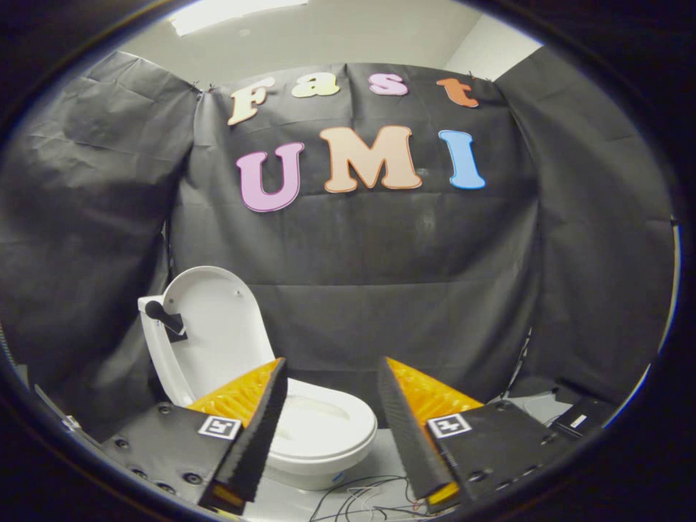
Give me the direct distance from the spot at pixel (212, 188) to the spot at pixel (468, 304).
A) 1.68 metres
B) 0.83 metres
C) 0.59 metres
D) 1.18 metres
D

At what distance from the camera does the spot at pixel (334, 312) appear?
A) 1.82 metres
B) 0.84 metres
B

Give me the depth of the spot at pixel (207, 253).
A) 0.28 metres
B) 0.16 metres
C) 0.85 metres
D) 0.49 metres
C

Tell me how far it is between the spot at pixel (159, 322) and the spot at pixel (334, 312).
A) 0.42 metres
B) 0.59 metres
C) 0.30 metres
B

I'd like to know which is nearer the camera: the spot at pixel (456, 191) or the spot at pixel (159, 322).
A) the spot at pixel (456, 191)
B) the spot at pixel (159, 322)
B

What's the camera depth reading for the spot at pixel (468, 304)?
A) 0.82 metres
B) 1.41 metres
A

